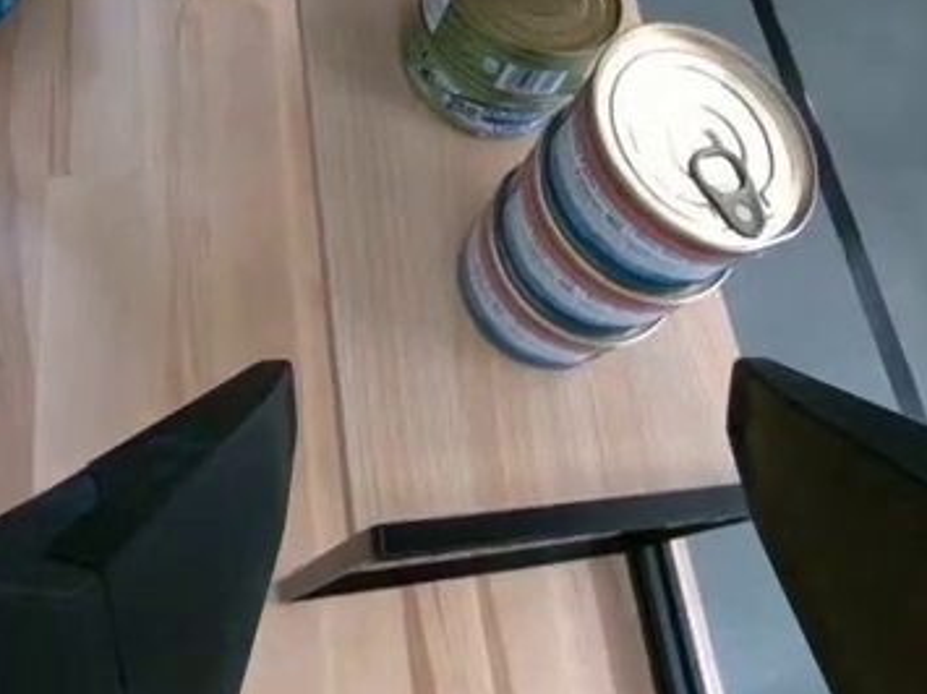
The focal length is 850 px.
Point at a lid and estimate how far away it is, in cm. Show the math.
Pixel: (703, 139)
Edge pixels: (632, 32), (771, 240)
Apparent span = √((771 − 632)² + (240 − 32)²) = 250 px
True span ≈ 8.3 cm
Depth = focal length × true span / apparent span = 850 × 8.3 / 250 = 28.2 cm
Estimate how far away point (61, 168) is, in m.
0.475
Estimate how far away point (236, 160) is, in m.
0.518
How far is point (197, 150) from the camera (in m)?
0.511
